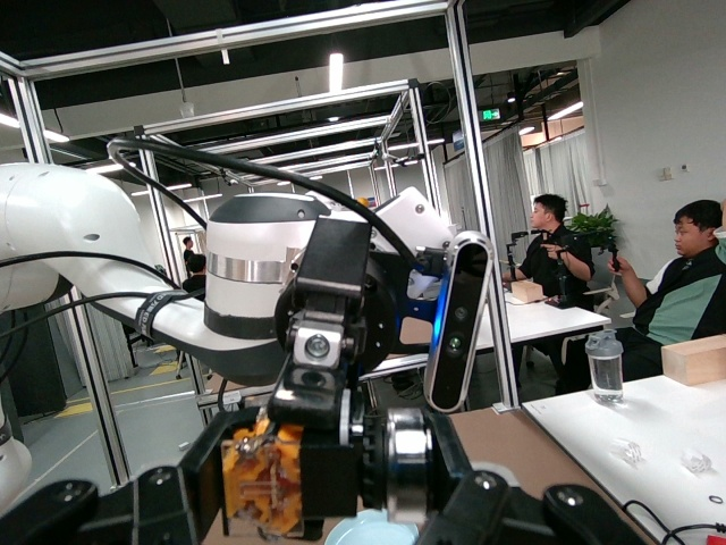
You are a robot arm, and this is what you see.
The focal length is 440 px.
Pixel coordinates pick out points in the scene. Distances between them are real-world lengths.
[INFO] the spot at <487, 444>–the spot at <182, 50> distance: 1292 millimetres
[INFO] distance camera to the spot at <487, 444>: 1130 millimetres
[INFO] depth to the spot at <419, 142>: 1871 millimetres
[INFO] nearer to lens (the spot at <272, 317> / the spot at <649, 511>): the spot at <272, 317>
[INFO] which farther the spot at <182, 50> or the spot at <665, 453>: the spot at <182, 50>
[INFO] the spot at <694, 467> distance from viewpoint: 905 millimetres
